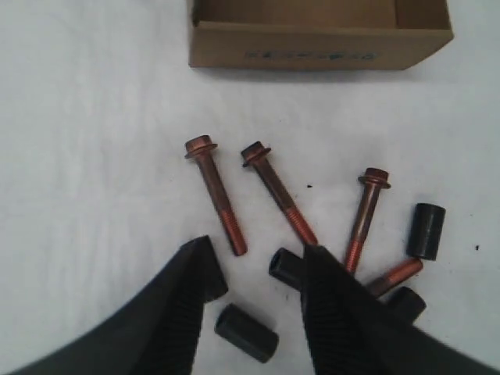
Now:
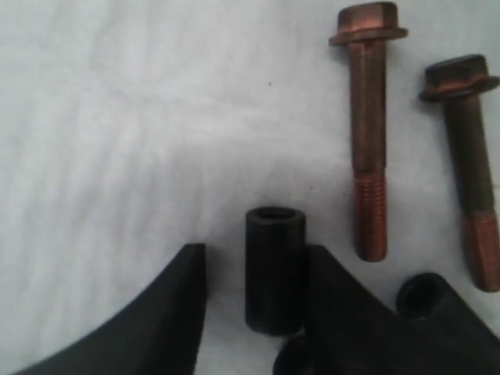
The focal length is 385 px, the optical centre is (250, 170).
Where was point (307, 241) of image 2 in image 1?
[212, 253]
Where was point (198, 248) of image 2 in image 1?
on the gripper
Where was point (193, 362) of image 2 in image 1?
on the gripper
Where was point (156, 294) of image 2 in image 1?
on the gripper
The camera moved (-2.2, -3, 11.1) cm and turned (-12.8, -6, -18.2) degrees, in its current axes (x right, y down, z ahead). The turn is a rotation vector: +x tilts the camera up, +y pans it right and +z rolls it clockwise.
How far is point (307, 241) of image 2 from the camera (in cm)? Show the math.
In image 1: (212, 253)
Lens distortion: small
Corrected for the turn = (212, 253) rotated by (12.8, 6, 18.2) degrees = (242, 158)
Parallax in y = 158 − 241 = -83 px
Pixels from centre = 158 − 170 = -12 px
Depth = (focal length × move down − pixels from centre × move ahead) / parallax = (385 × (-3) − (-12) × 11.1) / (-83) = (-1155 − (-133.2)) / (-83) = -1021.8 / (-83) = 12.3 cm
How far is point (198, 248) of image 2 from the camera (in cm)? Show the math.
In image 1: it moves with the camera, so can't triangulate
Depth by eye ≈ 11.1 cm
